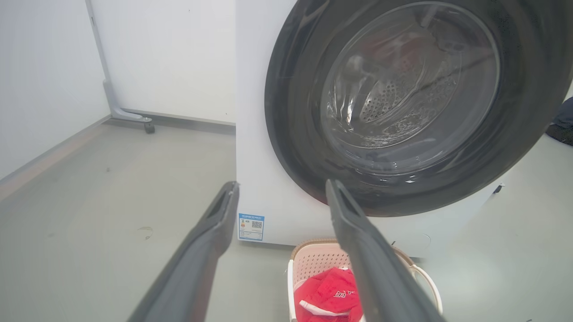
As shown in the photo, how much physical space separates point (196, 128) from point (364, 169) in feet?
3.491

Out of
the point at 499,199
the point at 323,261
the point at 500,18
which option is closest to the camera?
the point at 500,18

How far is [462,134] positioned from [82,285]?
2.965 ft

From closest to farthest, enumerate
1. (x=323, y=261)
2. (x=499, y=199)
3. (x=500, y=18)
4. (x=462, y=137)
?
(x=500, y=18) → (x=462, y=137) → (x=323, y=261) → (x=499, y=199)

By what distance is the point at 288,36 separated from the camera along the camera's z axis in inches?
12.38

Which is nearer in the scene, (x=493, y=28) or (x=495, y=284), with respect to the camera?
(x=493, y=28)

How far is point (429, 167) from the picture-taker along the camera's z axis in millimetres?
411

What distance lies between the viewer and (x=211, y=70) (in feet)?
3.296

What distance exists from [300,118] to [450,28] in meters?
0.262

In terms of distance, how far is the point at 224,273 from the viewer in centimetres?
58.9

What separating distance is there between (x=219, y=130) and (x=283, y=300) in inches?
38.01

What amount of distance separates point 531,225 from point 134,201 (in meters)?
1.597

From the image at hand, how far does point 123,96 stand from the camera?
1112 millimetres

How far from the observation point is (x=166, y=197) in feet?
2.607

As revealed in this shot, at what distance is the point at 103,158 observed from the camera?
931 mm

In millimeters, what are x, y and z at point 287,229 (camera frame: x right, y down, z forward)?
(0, 156, 601)

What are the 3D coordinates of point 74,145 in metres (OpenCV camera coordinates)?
(-0.976, -0.124, 0.969)

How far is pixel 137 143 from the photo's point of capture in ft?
3.470

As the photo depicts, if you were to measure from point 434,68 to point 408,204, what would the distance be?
25.3 cm

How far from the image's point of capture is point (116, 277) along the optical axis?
0.545 m

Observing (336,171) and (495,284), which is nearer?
(336,171)

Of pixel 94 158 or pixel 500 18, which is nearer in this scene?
pixel 500 18

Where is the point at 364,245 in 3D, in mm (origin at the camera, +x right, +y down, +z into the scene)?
(25, 23, 70)
